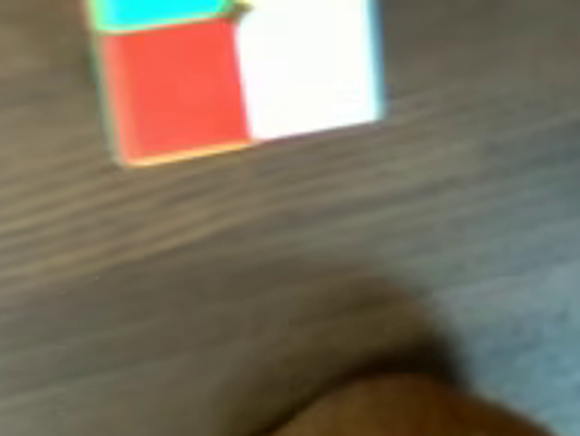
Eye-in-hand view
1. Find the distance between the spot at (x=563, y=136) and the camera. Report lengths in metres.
Approximately 0.254 m.
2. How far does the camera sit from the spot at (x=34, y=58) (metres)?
It's 0.222 m away.
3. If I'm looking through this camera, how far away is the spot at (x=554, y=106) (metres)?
Estimated at 0.251 m.
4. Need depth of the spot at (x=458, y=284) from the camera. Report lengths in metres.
Maybe 0.261 m.
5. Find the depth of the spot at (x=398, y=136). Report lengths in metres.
Roughly 0.245 m from the viewpoint.
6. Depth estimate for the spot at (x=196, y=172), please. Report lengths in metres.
The depth is 0.238 m.
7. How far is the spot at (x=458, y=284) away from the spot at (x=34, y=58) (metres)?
Best guess: 0.123 m.
